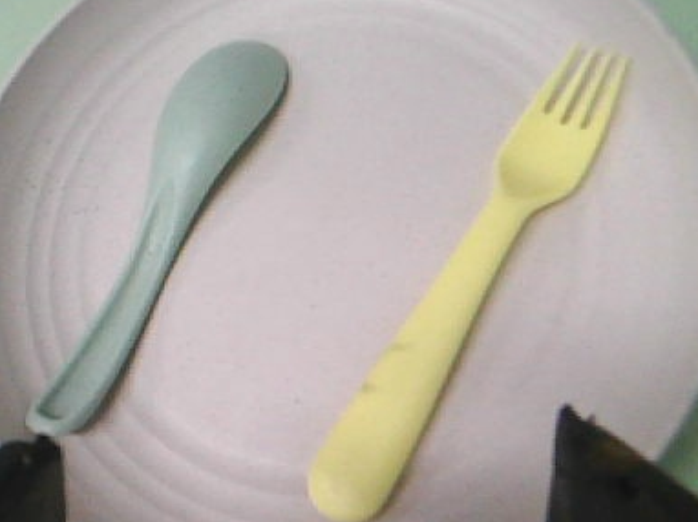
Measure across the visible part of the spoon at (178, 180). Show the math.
Real size: about 14.6 cm
Edge pixels: (33, 431), (258, 43)
Size in the image = sqrt((258 - 33)^2 + (431 - 43)^2) = 449 px
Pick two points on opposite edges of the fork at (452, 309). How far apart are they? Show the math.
Real size: about 16.2 cm
Edge pixels: (326, 517), (610, 51)
Size in the image = sqrt((610 - 326)^2 + (517 - 51)^2) = 546 px
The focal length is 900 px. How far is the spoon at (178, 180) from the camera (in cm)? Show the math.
Distance = focal length * real size / size in the image = 900 * 14.6 / 449 = 29.3 cm
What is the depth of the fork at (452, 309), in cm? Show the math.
Distance = focal length * real size / size in the image = 900 * 16.2 / 546 = 26.7 cm
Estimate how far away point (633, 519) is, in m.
0.090
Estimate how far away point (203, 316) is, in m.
0.279
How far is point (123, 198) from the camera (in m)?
0.303
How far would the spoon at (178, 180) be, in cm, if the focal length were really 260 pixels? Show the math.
Distance = focal length * real size / size in the image = 260 * 14.6 / 449 = 8.5 cm
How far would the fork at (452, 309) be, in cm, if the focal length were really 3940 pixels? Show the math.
Distance = focal length * real size / size in the image = 3940 * 16.2 / 546 = 116.9 cm
